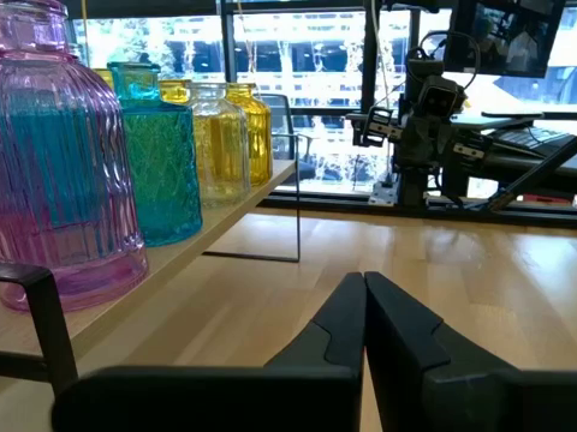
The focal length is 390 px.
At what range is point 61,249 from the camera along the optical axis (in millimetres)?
210

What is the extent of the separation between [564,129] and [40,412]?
1.05 metres

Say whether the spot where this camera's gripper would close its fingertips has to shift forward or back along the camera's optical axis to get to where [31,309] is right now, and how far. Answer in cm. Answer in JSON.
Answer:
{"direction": "forward", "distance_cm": 5.8}

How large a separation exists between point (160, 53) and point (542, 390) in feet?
7.18

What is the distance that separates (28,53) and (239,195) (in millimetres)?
185

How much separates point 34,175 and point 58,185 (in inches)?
0.43

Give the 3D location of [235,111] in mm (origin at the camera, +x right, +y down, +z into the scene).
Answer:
(-46, -92, 349)

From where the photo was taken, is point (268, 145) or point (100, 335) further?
point (268, 145)

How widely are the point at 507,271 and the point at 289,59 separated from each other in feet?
5.64

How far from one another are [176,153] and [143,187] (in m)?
0.03

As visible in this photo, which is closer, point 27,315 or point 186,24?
point 27,315

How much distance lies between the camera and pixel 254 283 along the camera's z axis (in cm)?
50.7

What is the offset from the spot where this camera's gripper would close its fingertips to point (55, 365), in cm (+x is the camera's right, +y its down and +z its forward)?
(-11.7, 4.2, 6.2)

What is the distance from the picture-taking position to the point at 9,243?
0.21 metres

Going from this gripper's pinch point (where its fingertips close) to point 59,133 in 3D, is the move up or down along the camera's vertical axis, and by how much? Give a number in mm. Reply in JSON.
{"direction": "up", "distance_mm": 61}

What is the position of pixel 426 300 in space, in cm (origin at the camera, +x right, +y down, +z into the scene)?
(16.5, 10.1, 45.0)

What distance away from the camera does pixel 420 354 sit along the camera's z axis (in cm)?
6.0

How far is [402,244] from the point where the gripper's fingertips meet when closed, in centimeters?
53.2

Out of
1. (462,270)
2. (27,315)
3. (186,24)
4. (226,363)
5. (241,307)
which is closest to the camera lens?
(27,315)

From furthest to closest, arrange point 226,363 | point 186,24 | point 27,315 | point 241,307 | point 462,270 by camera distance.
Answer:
point 186,24
point 462,270
point 241,307
point 226,363
point 27,315

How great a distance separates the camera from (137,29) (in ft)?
6.38

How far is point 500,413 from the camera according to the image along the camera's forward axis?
3.7 centimetres

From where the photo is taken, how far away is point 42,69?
0.21m

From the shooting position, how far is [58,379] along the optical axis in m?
0.17

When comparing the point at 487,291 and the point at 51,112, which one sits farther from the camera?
the point at 487,291

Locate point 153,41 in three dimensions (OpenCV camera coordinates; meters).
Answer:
(-0.648, -0.846, 1.948)

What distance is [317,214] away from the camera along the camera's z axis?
76.3 cm
